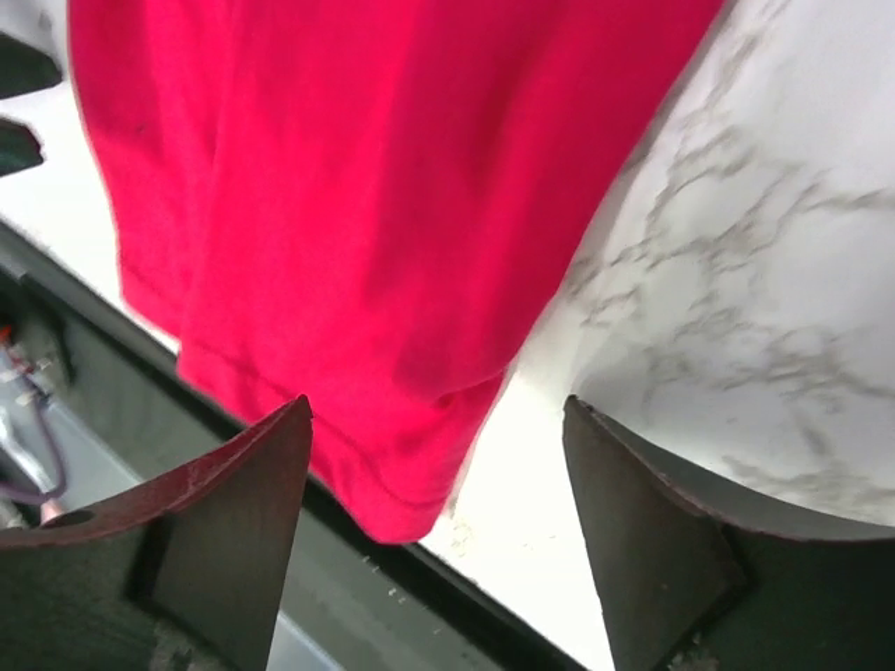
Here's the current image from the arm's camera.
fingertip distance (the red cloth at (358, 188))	66 millimeters
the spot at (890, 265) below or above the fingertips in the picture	above
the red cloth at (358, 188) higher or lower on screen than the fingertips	higher
